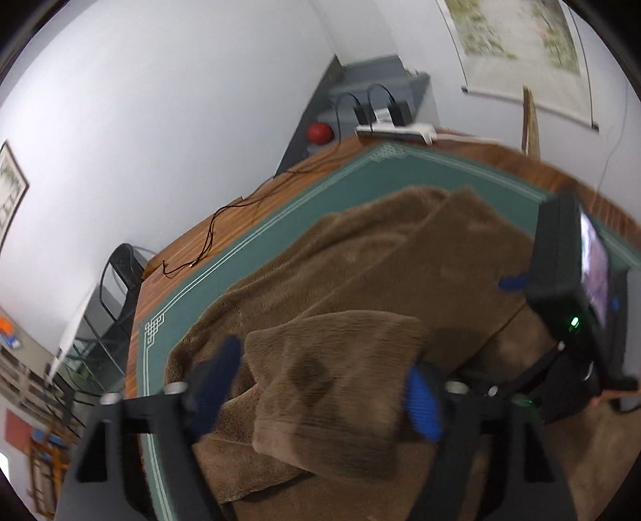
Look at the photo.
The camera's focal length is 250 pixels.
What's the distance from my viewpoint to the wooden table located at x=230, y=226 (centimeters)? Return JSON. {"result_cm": 60.2}
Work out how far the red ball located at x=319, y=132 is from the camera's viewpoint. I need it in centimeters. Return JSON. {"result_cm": 176.1}
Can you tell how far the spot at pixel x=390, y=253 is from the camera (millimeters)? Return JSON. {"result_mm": 284}
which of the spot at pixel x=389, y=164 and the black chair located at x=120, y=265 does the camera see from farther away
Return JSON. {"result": "black chair located at x=120, y=265"}
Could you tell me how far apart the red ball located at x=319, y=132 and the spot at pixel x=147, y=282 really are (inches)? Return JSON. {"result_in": 67.3}
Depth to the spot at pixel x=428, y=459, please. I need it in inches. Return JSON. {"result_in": 5.5}
